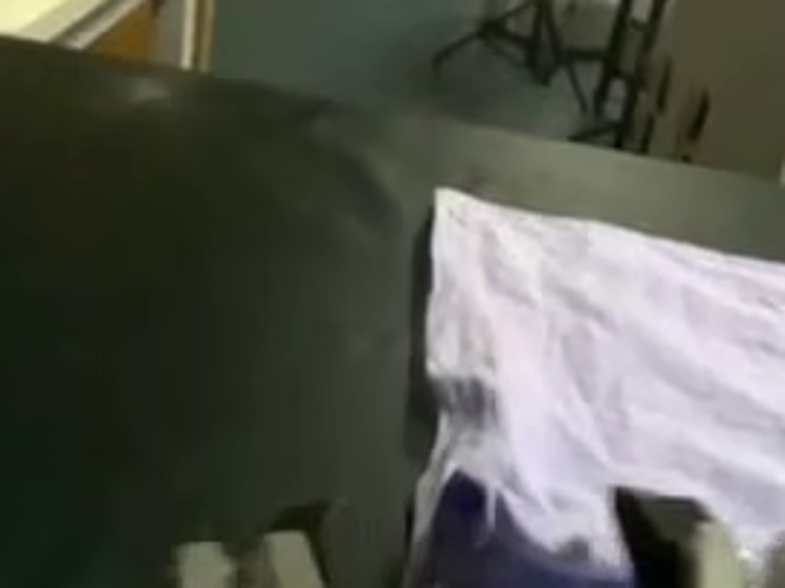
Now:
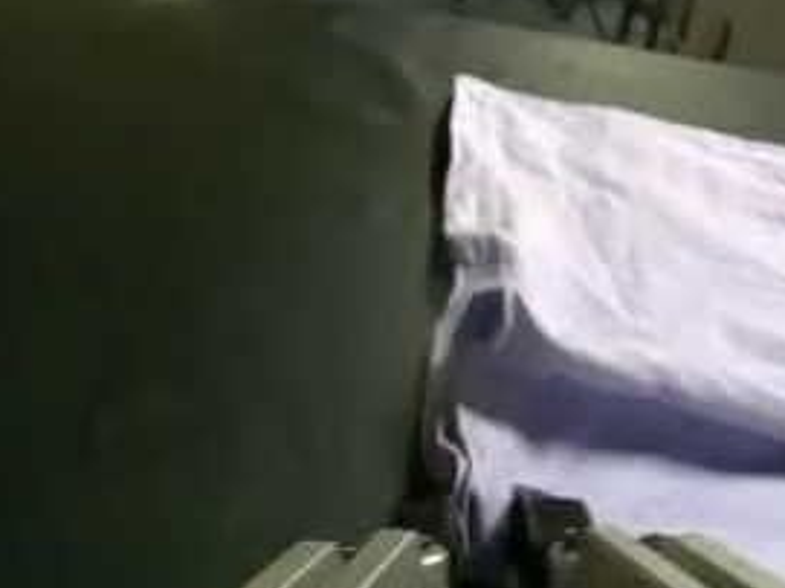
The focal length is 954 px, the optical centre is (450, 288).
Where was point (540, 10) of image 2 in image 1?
[519, 73]
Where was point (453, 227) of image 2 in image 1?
[435, 366]
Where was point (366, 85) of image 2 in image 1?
[345, 196]
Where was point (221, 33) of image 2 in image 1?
[199, 138]
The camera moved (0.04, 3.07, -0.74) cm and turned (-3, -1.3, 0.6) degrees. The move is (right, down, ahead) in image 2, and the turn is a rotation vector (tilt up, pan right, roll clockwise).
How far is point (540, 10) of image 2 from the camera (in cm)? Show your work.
In image 1: (519, 73)
Lens distortion: small
Without the rotation = (519, 73) rotated by (3, 1.3, -0.6) degrees = (539, 19)
Shift in y = 19 − 10 = 9 px, too small to triangulate
Depth ≈ 337.0 cm
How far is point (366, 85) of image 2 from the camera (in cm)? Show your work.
In image 1: (345, 196)
Lens distortion: small
Without the rotation = (345, 196) rotated by (3, 1.3, -0.6) degrees = (365, 147)
Shift in y = 147 − 85 = 62 px
Pixels from centre = 147 − 288 = -141 px
Depth = (focal length × move down − pixels from centre × move ahead) ÷ shift = (954 × 3.07 − (-141) × (-0.74)) ÷ 62 = (2928.78 − 104.34) ÷ 62 = 2824.44 ÷ 62 = 45.6 cm
